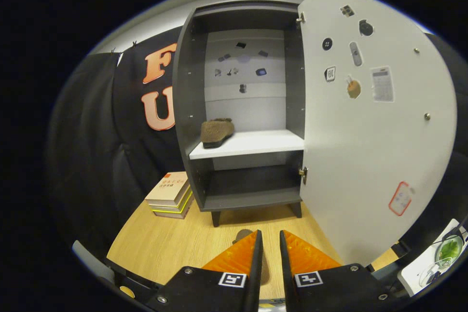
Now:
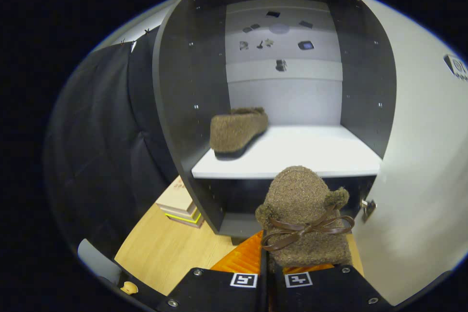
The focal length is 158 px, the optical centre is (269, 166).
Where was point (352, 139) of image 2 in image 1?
[293, 135]
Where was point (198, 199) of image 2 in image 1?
[191, 177]
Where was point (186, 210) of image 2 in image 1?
[173, 201]
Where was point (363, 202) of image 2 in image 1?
[300, 171]
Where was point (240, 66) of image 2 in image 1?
[214, 89]
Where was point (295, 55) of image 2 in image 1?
[253, 80]
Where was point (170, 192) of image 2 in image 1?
[156, 191]
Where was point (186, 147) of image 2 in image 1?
[186, 141]
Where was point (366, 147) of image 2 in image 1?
[300, 138]
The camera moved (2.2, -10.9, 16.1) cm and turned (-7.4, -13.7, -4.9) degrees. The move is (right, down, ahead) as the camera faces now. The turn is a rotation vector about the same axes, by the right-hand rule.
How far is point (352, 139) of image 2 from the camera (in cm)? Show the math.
Same point in image 1: (293, 135)
Lens distortion: too large to triangulate
Depth by eye ≈ 33.2 cm
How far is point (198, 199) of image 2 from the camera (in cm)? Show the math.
Same point in image 1: (191, 177)
Lens distortion: too large to triangulate
Depth by eye ≈ 27.3 cm
